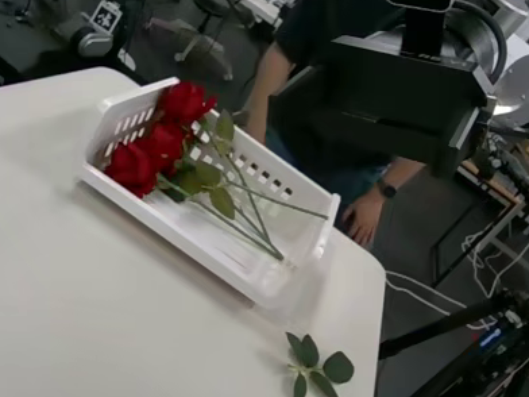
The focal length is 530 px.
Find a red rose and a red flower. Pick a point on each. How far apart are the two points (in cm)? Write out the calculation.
Red rose: pixel (132, 169), depth ~ 74.9 cm
Red flower: pixel (165, 145), depth ~ 79.1 cm
Offset in the image plane ~ 5.3 cm
Depth offset = 79.1 - 74.9 = 4.2 cm
Total distance = sqrt(offset in the image plane**2 + depth offset**2) = sqrt(5.3**2 + 4.2**2) = 6.8 cm
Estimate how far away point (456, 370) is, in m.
1.25
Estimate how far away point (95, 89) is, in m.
0.99
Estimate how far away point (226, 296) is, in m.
0.74
